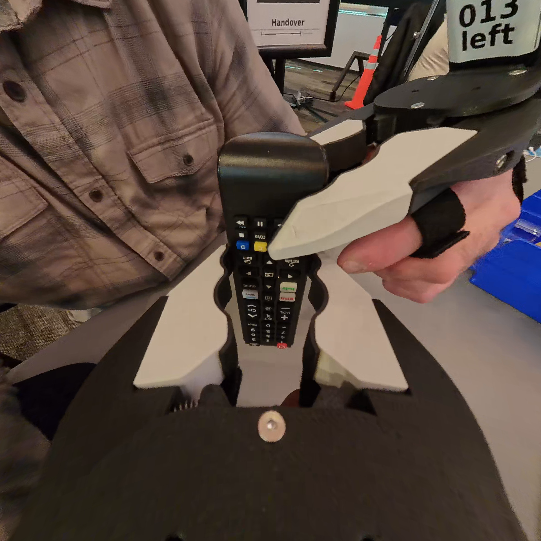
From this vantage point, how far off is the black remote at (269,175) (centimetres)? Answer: 8.9 cm
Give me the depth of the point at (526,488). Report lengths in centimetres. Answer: 21.5 cm
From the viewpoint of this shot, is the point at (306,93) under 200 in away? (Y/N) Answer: Y
